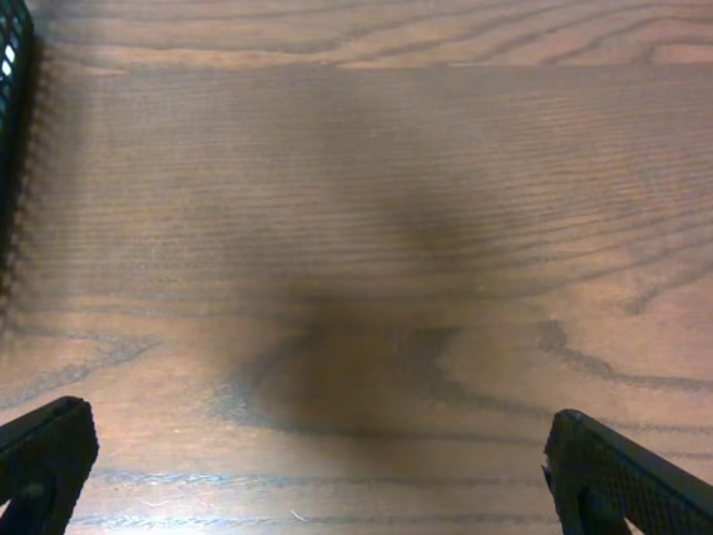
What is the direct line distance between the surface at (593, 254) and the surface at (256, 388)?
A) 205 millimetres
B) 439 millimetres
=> A) 205 millimetres
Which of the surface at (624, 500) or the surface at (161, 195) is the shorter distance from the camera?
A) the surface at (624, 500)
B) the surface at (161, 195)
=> A) the surface at (624, 500)
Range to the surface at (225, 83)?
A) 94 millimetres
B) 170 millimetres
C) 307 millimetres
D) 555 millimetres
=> C) 307 millimetres
